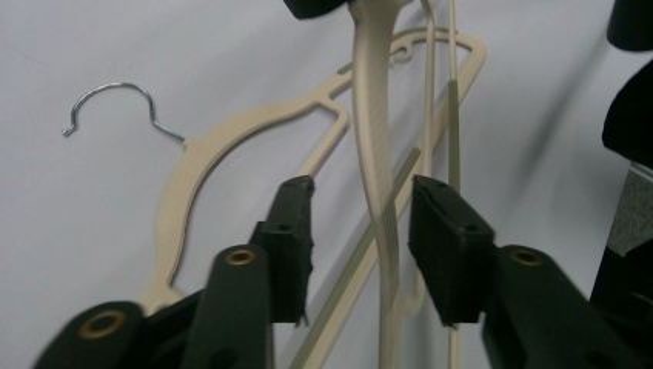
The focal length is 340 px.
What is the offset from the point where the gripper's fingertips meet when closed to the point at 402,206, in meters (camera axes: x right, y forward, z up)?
(0.035, 0.085, -0.006)

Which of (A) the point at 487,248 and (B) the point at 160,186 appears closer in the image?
(A) the point at 487,248

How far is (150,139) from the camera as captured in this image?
20.5 cm

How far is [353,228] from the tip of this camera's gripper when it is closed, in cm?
8.0

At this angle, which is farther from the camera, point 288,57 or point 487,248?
point 288,57

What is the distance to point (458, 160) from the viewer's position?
22.0 centimetres

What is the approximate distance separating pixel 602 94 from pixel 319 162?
238mm

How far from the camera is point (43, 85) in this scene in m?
0.214

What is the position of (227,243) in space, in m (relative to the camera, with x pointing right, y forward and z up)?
(-0.054, 0.181, -0.032)

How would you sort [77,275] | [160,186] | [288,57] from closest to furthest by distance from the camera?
[77,275], [160,186], [288,57]

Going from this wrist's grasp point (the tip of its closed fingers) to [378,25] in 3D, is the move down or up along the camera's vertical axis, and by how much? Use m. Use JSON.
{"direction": "up", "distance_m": 0.051}

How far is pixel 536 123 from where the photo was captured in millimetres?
243

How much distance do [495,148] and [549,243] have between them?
7.0 centimetres

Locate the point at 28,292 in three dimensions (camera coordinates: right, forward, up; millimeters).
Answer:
(-144, 160, -52)

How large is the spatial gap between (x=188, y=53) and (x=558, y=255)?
0.912ft

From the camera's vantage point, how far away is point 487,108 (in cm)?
24.5

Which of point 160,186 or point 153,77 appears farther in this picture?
point 153,77

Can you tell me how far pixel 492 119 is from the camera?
0.789ft

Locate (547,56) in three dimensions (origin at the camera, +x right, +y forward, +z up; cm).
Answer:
(18.6, 27.9, 10.8)

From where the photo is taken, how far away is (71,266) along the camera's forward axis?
0.167m

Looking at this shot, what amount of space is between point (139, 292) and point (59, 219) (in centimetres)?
6.2

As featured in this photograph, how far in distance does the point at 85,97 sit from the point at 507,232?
0.912 feet

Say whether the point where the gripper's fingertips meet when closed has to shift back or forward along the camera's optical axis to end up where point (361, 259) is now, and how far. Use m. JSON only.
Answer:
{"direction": "forward", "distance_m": 0.063}

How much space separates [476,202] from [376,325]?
0.325 feet

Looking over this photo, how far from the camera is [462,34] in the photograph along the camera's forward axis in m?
0.279

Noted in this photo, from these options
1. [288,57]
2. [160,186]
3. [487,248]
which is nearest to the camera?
[487,248]

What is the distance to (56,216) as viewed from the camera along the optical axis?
0.178 metres
